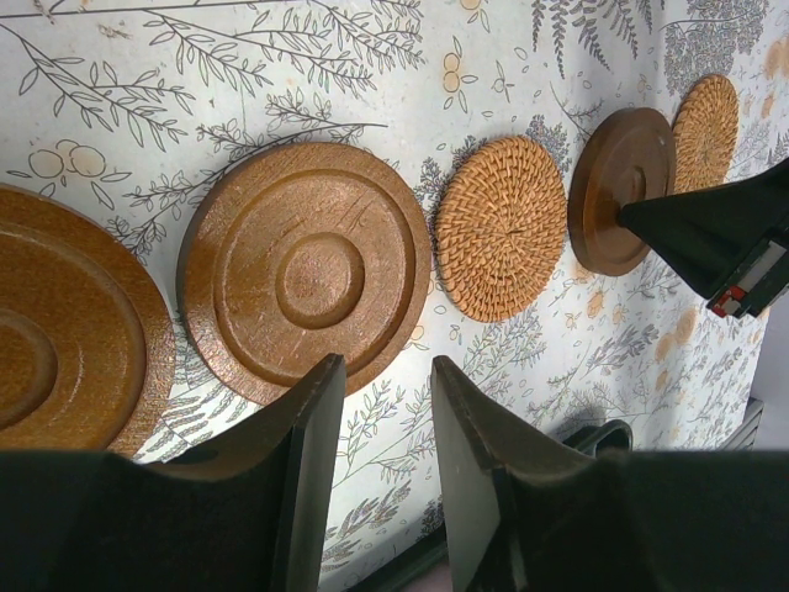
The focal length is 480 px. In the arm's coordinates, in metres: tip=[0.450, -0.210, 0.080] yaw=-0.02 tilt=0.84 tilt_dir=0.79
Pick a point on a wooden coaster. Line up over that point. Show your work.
Wooden coaster: at (305, 271)
Where the gripper would land: (298, 313)
Gap right in the image ≈ 0.005 m
Gap up in the image ≈ 0.016 m
Image right, in the arm's axes = (cos(yaw), sin(yaw)) = (cos(-0.02), sin(-0.02)) = (1.000, -0.020)
Image up, in the arm's axes = (-sin(yaw), cos(yaw)) = (0.020, 1.000)
Move = gap right × image right + gap up × image up = 0.005 × (1.000, -0.020) + 0.016 × (0.020, 1.000) = (0.005, 0.016) m
Target = tip + move = (0.450, -0.210) + (0.005, 0.016) = (0.455, -0.194) m
Length of the move = √(0.005² + 0.016²) = 0.017 m
Already lined up (within 0.02 m)? 0.017 < 0.02, so yes
